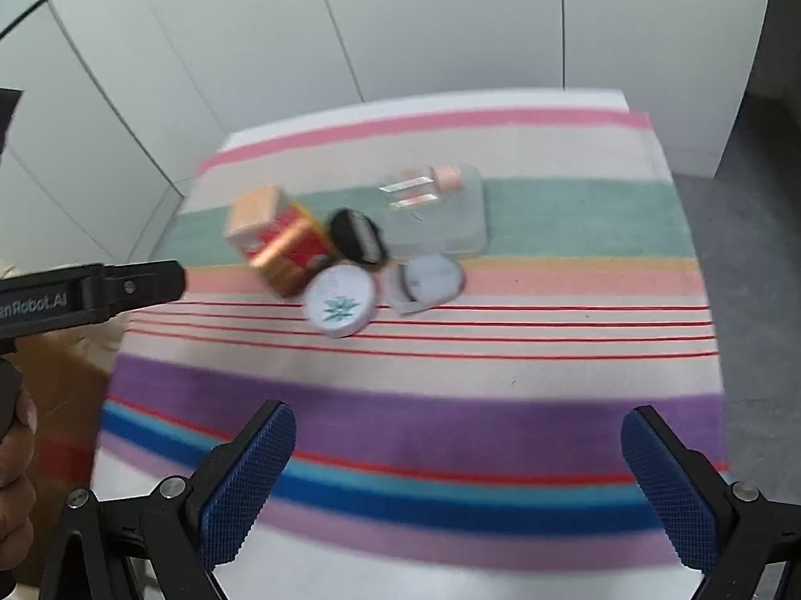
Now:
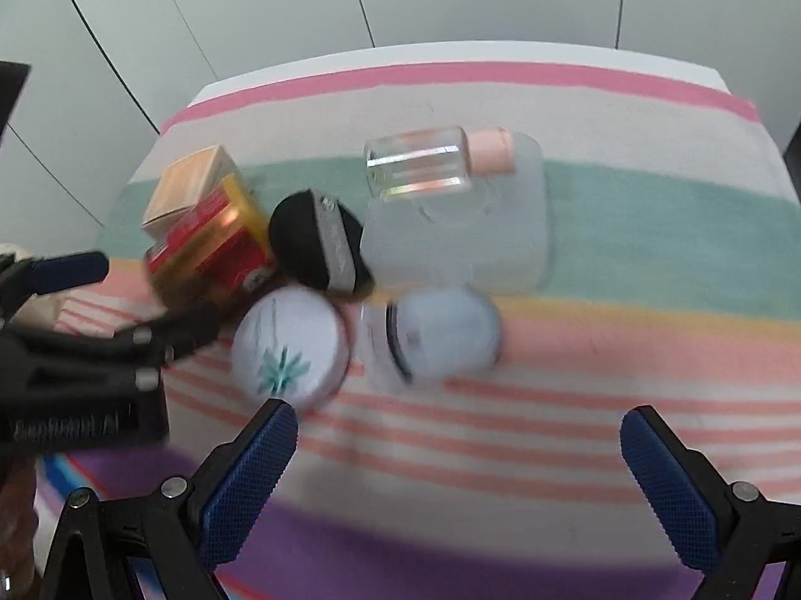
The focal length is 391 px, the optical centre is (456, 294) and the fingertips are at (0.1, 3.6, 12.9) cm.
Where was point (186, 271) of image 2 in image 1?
[278, 256]
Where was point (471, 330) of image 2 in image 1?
[447, 277]
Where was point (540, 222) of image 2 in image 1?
[479, 215]
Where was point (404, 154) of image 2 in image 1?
[400, 182]
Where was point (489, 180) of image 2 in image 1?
[449, 194]
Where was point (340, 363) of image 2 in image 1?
[373, 302]
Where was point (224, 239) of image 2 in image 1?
[299, 237]
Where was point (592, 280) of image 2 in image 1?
[516, 244]
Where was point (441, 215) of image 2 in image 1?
[424, 216]
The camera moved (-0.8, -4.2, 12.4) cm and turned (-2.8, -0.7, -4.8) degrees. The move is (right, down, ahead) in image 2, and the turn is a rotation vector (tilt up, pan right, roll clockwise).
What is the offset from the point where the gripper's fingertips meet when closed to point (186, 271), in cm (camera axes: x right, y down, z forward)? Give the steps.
In image 1: (278, 256)
Lens distortion: too large to triangulate
Depth by eye ≈ 14.4 cm
Right of the camera ≈ -12.1 cm
Down from the camera ≈ -1.0 cm
Offset = (right, down, depth) - fingertips = (-12.1, -1.0, 14.4) - (0.1, 3.6, 12.9) = (-12.2, -4.6, 1.5) cm
Would closing now pinch that exact spot? no
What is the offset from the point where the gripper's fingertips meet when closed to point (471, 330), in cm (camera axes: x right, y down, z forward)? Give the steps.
In image 1: (447, 277)
Lens distortion: small
Corrected for the turn = (447, 277) rotated by (2.8, 0.7, 4.8) degrees = (454, 257)
Parallax in y = 257 - 330 = -73 px
Pixels from centre = 257 - 294 = -37 px
Depth = (focal length · move down - pixels from centre · move ahead) / parallax = (391 · (-4.2) - (-37) · 12.4) / (-73) = (-1642.2 - (-458.8)) / (-73) = -1183.4 / (-73) = 16.2 cm
Right of the camera = (x - centre x) · depth / focal length = (471 - 456) · 16.2 / 391 = 0.6 cm
Down from the camera = (y - centre y) · depth / focal length = (330 - 294) · 16.2 / 391 = 1.5 cm
Offset = (right, down, depth) - fingertips = (0.6, 1.5, 16.2) - (0.1, 3.6, 12.9) = (0.5, -2.1, 3.3) cm
Would closing now pinch that exact spot? no
